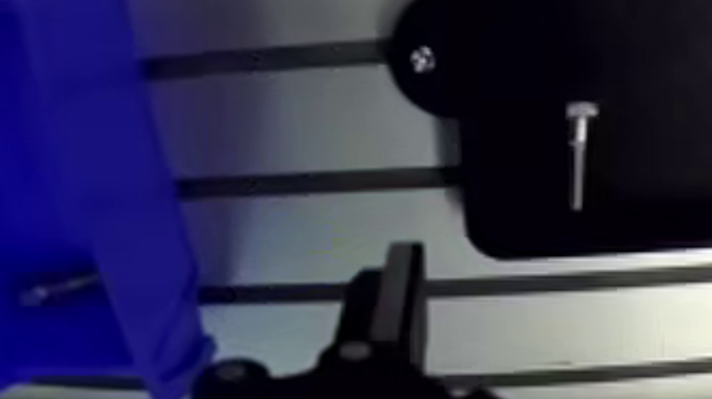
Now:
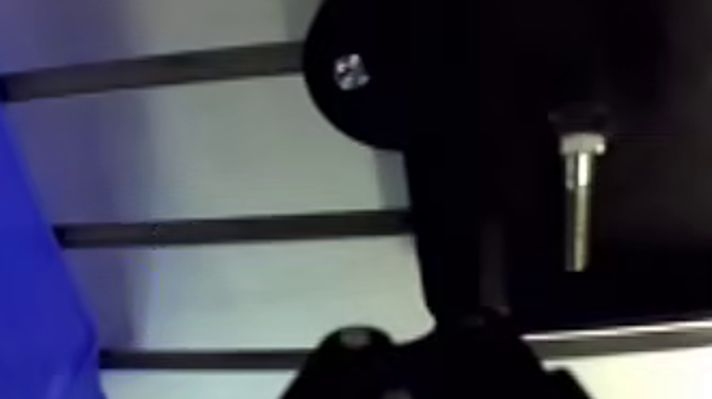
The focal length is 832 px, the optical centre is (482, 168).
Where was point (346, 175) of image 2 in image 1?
[413, 139]
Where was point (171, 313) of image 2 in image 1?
[262, 254]
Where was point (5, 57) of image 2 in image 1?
[156, 44]
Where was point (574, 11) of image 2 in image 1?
[576, 22]
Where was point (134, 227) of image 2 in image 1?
[243, 181]
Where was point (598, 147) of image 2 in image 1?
[593, 112]
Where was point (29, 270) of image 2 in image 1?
[160, 209]
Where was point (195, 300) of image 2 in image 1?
[284, 241]
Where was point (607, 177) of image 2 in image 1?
[597, 142]
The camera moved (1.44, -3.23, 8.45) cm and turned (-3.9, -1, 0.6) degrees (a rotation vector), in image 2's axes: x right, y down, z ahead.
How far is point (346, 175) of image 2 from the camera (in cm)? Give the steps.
In image 1: (413, 139)
Lens distortion: small
With the camera's turn undone = (413, 139) rotated by (3.9, 1, -0.6) degrees = (427, 83)
Parallax in y = 83 - 175 = -92 px
Pixels from centre = 83 - 168 = -85 px
Depth = (focal length · move down - pixels from centre · move ahead) / parallax = (832 · (-3.23) - (-85) · 8.45) / (-92) = (-2687.36 - (-718.25)) / (-92) = -1969.11 / (-92) = 21.4 cm
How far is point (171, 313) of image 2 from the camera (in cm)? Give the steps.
In image 1: (262, 254)
Lens distortion: too large to triangulate
Depth ≈ 24.1 cm
